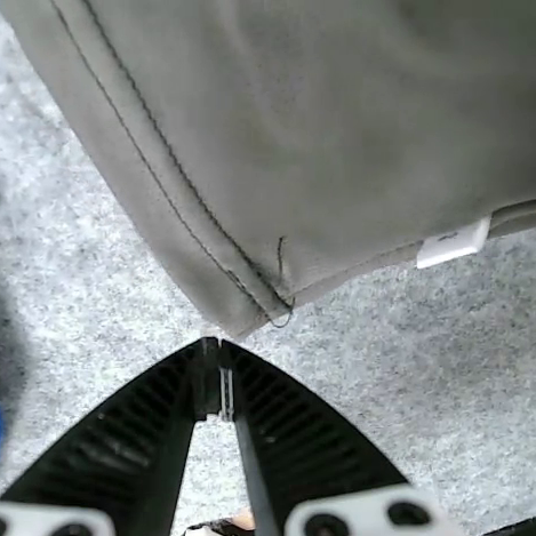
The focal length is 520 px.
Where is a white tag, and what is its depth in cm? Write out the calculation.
Position in the image: (452, 241)
Edges: (416, 259), (488, 231)
Apparent span = √((488 - 416)² + (259 - 231)²) = 77 px
Actual span ≈ 2.0 cm
Depth = focal length · actual span / apparent span = 520 · 2.0 / 77 = 13.5 cm
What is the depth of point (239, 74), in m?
0.128
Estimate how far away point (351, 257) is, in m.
0.149
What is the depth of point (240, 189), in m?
0.142
